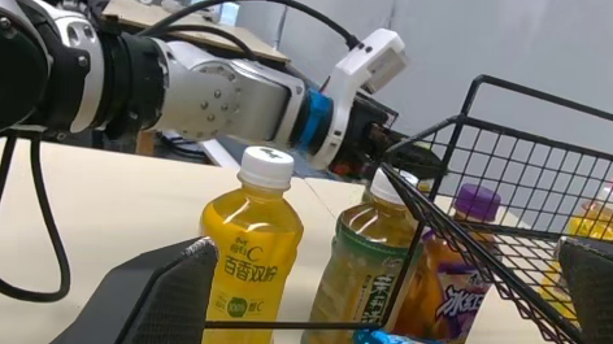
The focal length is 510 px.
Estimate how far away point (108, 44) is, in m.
0.28
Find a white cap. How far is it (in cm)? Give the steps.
Pixel: (266, 168)
Endpoints: (241, 162), (291, 172)
Size in the image = √((291 - 241)² + (172 - 162)²) = 51 px
True size ≈ 2.9 cm
Depth = focal length × true size / size in the image = 510 × 2.9 / 51 = 29.0 cm
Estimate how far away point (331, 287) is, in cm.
35.1
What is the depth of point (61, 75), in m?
0.26
